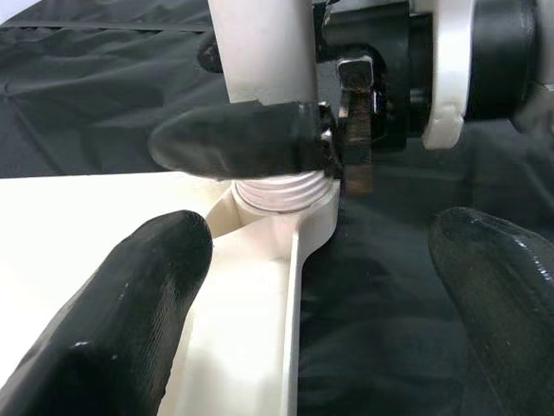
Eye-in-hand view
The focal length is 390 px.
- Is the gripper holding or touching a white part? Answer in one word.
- Yes
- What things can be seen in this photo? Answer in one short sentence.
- Black gripper fingers, a white post with a threaded end, a flat white part with raised edges, and a wrinkled black sheet are in view.
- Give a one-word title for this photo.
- Assembly
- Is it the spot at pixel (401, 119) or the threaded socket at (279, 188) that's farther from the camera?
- the threaded socket at (279, 188)
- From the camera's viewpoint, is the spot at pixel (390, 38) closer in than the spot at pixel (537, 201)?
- yes
